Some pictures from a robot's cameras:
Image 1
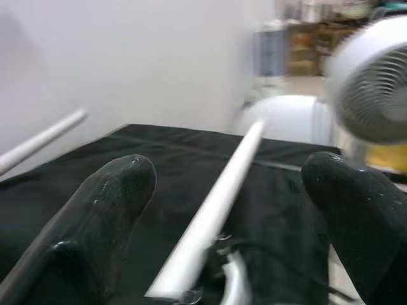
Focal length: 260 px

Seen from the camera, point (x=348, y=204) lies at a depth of 7.6 centimeters.
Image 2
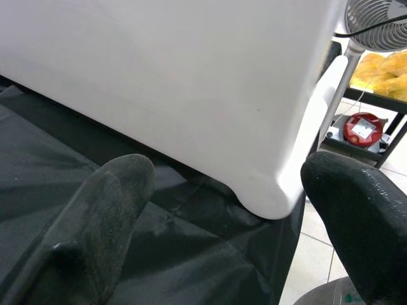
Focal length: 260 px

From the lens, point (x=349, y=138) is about 93.3 centimeters away.
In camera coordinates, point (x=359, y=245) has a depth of 7.0 centimeters.
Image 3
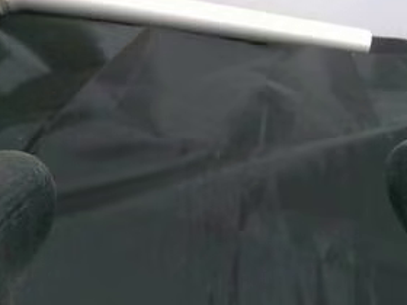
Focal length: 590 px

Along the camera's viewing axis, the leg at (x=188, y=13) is 60.1 centimeters out.
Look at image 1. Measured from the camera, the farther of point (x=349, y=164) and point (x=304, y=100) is point (x=304, y=100).
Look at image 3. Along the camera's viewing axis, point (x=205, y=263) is 27.4 centimeters out.
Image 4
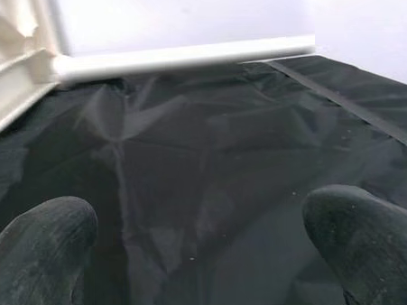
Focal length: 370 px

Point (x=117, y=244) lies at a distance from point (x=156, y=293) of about 5.1 centimeters.
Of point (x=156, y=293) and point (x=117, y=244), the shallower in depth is point (x=156, y=293).
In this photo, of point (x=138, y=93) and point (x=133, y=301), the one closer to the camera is point (x=133, y=301).
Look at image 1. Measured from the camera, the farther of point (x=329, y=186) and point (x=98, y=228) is point (x=329, y=186).
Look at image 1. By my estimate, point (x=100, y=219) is 6.4 centimeters from the camera.
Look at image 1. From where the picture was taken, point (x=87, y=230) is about 6.0 centimeters away.
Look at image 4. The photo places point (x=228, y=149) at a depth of 35.1 centimeters.
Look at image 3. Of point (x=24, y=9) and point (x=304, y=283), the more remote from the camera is point (x=24, y=9).
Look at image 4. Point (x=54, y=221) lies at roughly 7.6 centimeters from the camera.
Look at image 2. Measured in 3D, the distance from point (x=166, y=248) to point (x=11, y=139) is 23.9 centimeters.
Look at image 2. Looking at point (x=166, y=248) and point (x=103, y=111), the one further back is point (x=103, y=111).
